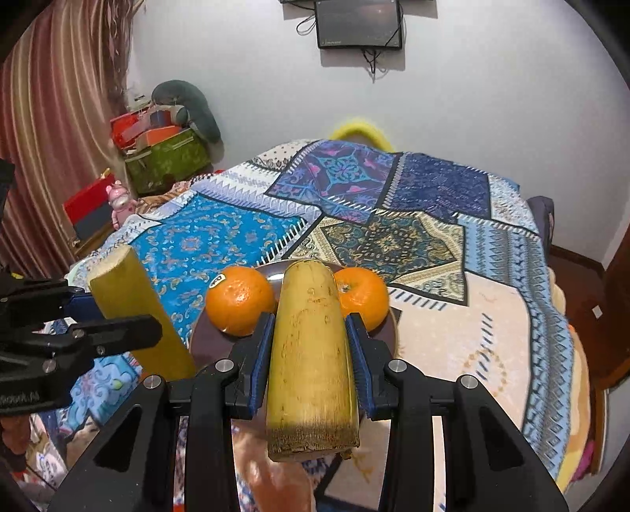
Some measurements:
Range to the surface at (321,334)? (Unit: cm) Answer: 10.0 centimetres
How far does the surface at (321,334) sit from the surface at (359,275)? (Unit: cm) Answer: 11.7 centimetres
Work out how far the surface at (475,342) is from the camera's viewpoint. (Unit: cm) Answer: 19.4 centimetres
Which is farther from the spot the photo was taken from, the surface at (339,381) or the surface at (265,137)? Answer: the surface at (265,137)
